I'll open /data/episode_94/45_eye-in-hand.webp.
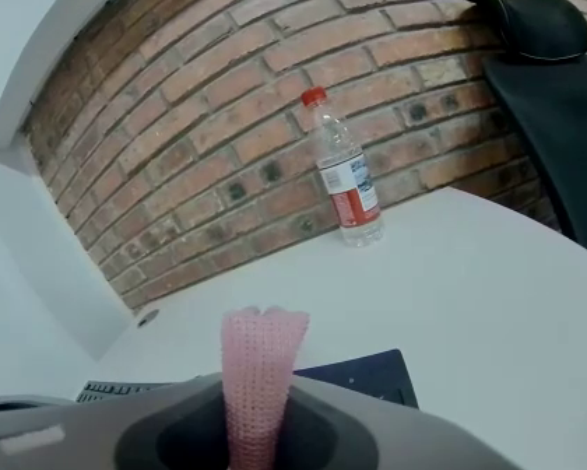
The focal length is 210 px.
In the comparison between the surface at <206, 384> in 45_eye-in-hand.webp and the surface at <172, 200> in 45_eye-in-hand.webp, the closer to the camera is the surface at <206, 384> in 45_eye-in-hand.webp.
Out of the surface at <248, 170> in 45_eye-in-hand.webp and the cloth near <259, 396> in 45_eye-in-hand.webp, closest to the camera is the cloth near <259, 396> in 45_eye-in-hand.webp.
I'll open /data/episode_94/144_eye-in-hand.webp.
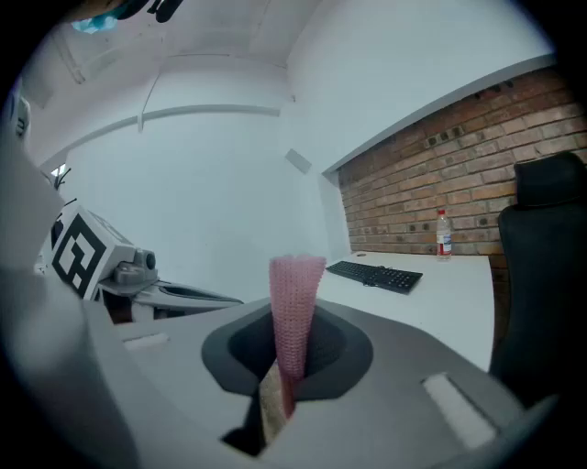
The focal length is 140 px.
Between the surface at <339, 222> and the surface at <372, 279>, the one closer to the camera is the surface at <372, 279>.
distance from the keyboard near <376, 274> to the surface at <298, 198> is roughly 82.4 cm
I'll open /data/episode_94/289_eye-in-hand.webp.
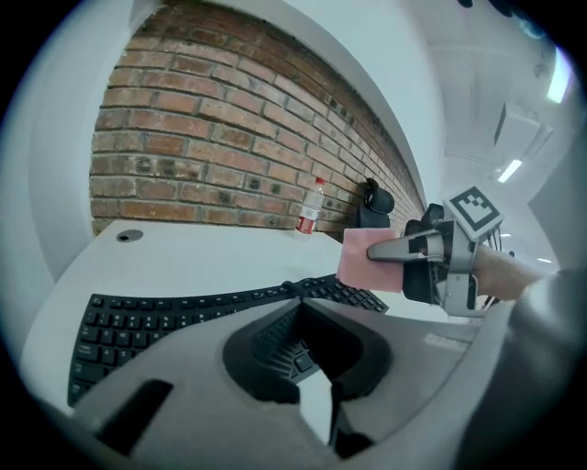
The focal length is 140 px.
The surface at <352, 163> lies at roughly 62.4 cm from the camera.
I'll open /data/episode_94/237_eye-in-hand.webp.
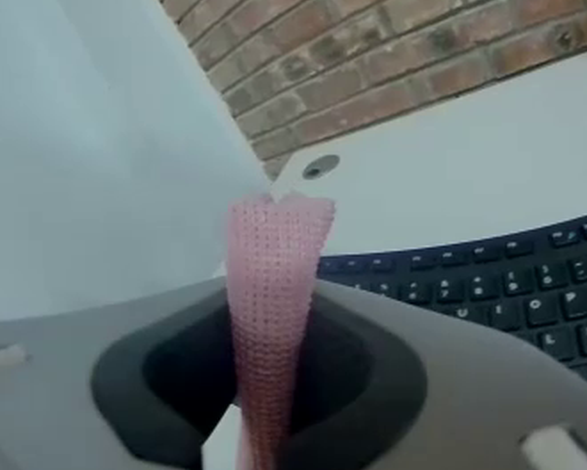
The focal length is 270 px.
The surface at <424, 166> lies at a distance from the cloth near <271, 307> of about 27.9 cm.
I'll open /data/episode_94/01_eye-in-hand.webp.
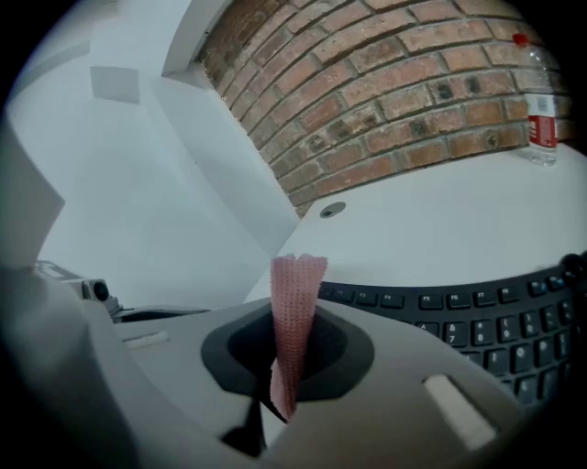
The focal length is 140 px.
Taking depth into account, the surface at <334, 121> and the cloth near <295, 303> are 36.8 cm apart.
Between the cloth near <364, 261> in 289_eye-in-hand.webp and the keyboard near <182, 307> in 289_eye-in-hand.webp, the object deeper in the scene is the cloth.
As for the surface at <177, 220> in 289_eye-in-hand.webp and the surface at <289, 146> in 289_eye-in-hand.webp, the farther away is the surface at <289, 146> in 289_eye-in-hand.webp.
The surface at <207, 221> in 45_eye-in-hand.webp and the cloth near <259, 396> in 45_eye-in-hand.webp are 41.0 cm apart.
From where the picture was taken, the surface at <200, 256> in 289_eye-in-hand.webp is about 24.8 cm away.
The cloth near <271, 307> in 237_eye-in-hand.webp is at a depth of 8.2 cm.
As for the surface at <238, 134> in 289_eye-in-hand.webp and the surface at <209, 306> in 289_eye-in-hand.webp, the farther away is the surface at <238, 134> in 289_eye-in-hand.webp.
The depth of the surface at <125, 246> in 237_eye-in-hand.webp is 44.6 cm.
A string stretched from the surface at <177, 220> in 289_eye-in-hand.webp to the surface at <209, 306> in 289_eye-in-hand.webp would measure 33.4 cm.
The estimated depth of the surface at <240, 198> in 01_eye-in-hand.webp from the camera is 38.3 cm.
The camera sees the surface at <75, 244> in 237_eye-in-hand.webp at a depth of 40.4 cm.
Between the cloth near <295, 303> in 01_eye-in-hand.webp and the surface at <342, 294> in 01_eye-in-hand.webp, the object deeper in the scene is the surface at <342, 294> in 01_eye-in-hand.webp.
